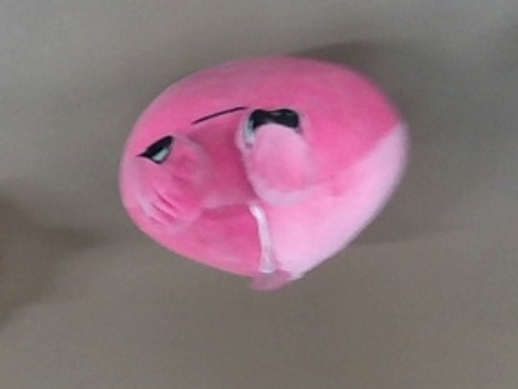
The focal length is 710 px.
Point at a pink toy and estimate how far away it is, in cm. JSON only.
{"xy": [262, 162], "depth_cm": 35.6}
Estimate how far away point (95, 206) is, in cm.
60.8
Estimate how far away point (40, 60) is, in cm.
58.5
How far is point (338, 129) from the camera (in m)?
0.41
